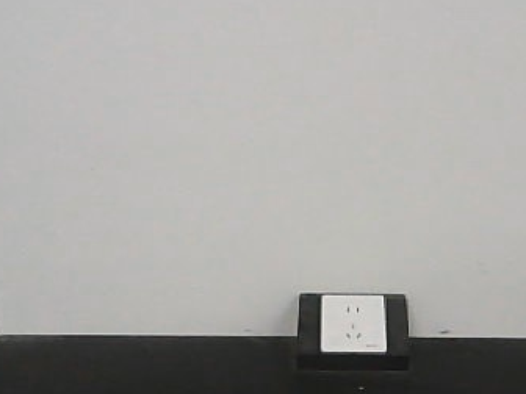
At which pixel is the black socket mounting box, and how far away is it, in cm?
(398, 357), 99.2 cm
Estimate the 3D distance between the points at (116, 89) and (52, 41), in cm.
9.1
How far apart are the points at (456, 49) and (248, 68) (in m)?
0.250
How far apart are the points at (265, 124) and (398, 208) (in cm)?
20.2
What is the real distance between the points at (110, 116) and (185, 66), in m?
0.115
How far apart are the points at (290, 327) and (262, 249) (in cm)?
12.0
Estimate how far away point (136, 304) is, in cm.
106.2
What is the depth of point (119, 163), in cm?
97.3
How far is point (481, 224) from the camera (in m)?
1.010
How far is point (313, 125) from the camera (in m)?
0.959
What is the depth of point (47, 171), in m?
0.988
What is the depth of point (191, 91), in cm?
93.9
